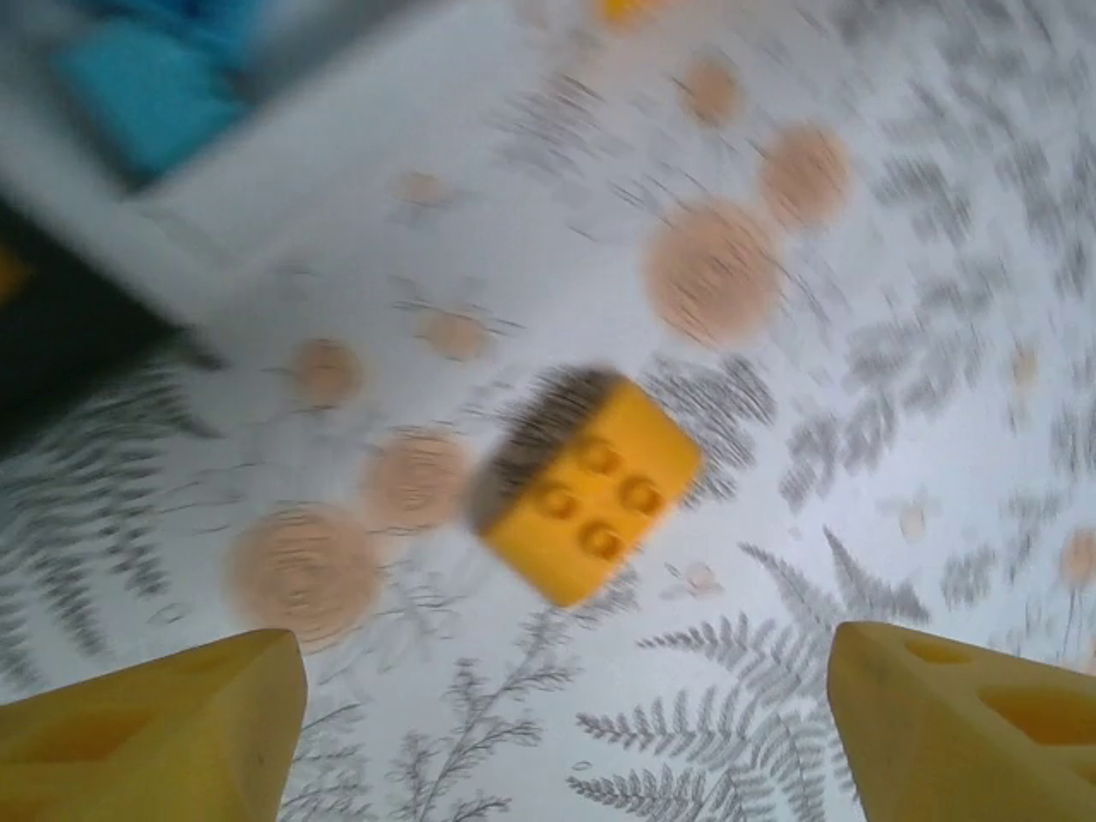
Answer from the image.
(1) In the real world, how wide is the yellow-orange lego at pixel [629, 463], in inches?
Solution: 1.2in
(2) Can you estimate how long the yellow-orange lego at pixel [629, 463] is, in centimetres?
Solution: 5.8cm
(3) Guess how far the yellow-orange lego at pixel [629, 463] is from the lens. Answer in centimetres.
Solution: 17.9cm
